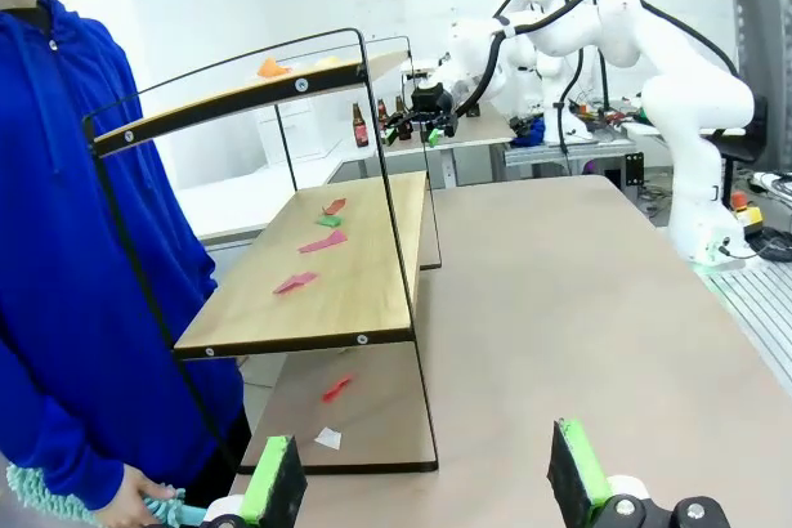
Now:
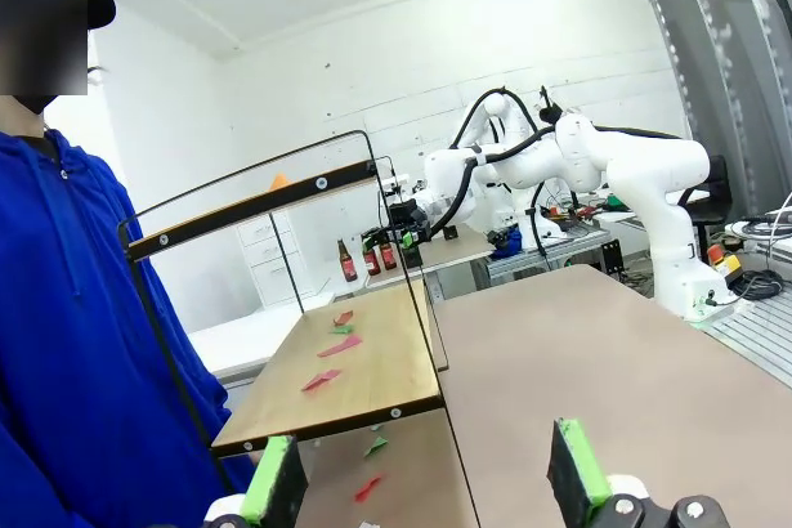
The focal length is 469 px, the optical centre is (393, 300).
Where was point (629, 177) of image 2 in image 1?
[667, 108]
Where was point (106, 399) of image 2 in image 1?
[83, 279]
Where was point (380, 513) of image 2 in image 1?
[343, 419]
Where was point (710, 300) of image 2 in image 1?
[723, 248]
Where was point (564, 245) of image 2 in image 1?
[587, 146]
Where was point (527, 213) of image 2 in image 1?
[555, 106]
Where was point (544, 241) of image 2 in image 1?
[567, 138]
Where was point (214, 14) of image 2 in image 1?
out of view
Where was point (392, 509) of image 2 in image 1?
[355, 416]
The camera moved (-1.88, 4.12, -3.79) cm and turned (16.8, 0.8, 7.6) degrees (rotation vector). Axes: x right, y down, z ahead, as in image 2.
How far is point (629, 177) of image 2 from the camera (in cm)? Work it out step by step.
In image 1: (667, 108)
Lens distortion: too large to triangulate
Depth by eye ≈ 86.8 cm
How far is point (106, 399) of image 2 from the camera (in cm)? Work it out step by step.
In image 1: (83, 279)
Lens distortion: too large to triangulate
Depth by eye ≈ 49.2 cm
